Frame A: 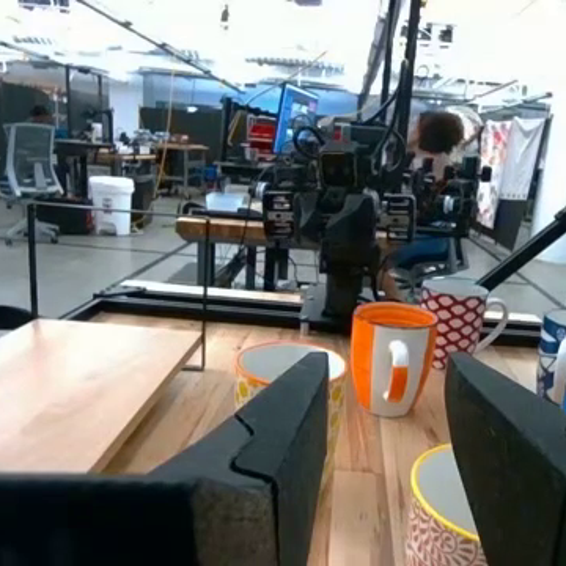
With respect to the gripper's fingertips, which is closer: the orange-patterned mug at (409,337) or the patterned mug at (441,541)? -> The patterned mug.
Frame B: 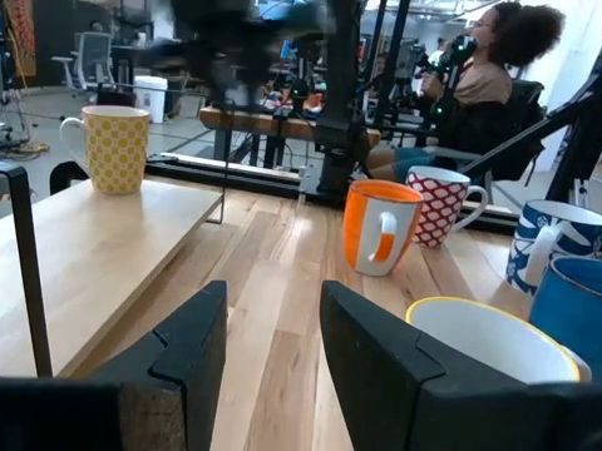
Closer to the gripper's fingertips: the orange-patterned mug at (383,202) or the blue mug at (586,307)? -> The blue mug.
